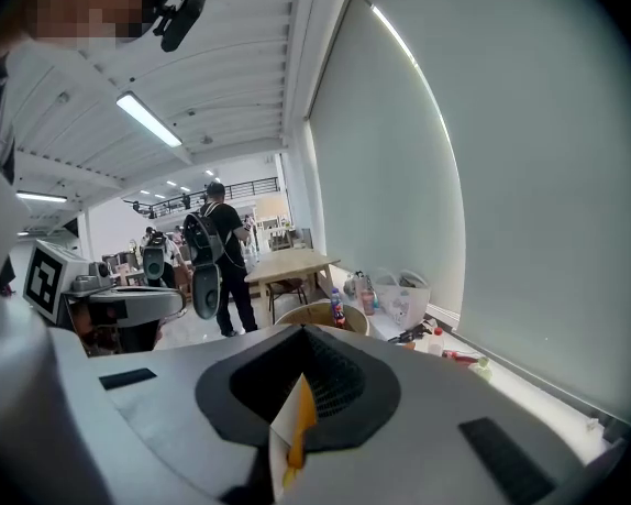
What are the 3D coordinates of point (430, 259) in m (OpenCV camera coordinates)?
(0.585, 0.038, 0.764)

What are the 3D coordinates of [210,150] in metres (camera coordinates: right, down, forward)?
(-2.064, -2.036, 2.576)

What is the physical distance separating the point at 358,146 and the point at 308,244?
1891 millimetres

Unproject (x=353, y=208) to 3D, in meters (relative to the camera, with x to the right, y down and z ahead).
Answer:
(0.337, -0.385, 1.419)

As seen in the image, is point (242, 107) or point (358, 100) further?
point (242, 107)

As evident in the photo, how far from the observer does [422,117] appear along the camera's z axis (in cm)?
53.8

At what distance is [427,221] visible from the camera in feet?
2.393

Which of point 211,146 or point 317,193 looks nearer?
point 317,193

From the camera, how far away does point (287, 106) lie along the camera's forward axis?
1.790 meters

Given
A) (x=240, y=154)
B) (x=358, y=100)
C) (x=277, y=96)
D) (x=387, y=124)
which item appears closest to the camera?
(x=387, y=124)

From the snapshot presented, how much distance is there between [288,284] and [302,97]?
224.3 cm

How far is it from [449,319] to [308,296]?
6.431 ft

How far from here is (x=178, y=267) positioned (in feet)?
8.271

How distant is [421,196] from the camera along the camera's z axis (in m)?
0.718

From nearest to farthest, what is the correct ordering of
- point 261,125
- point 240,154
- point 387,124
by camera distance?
1. point 387,124
2. point 261,125
3. point 240,154

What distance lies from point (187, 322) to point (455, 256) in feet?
10.333

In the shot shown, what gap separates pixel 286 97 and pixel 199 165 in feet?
7.198

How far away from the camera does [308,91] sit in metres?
1.411

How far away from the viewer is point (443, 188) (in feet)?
1.925

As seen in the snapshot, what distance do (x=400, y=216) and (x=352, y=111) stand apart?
0.875 metres

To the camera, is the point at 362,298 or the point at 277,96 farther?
the point at 277,96

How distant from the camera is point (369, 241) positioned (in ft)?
4.242

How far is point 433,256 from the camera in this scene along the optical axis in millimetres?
737
